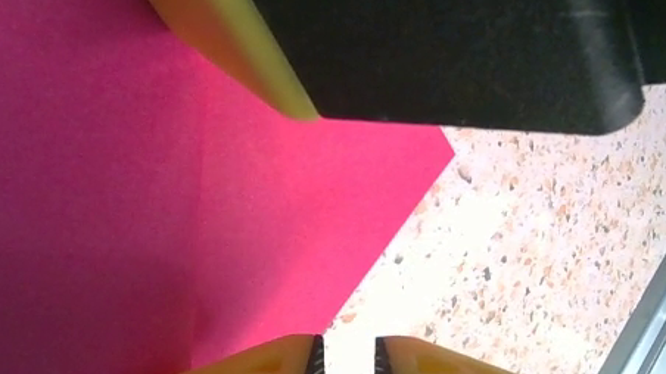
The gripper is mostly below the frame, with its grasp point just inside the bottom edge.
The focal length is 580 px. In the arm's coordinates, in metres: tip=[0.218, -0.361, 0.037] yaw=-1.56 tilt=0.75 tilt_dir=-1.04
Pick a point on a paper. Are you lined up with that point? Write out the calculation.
Paper: pixel (33, 139)
Where the gripper would land if lowered vertically: (268, 313)
Offset right in the picture ≈ -0.040 m
Offset up in the picture ≈ 0.036 m
Picture right, in the arm's axes = (cos(yaw), sin(yaw)) = (cos(-1.56), sin(-1.56)) = (0.011, -1.000)
Picture up, in the arm's axes = (-sin(yaw), cos(yaw)) = (1.000, 0.011)
Move = offset right × picture right + offset up × picture up = -0.040 × (0.011, -1.000) + 0.036 × (1.000, 0.011) = (0.036, 0.040) m
New position = tip + move = (0.218, -0.361) + (0.036, 0.040) = (0.254, -0.321) m
Length of the move = √(0.036² + 0.040²) = 0.054 m
Lined up (within 0.02 m)? 0.054 ≥ 0.02, so no
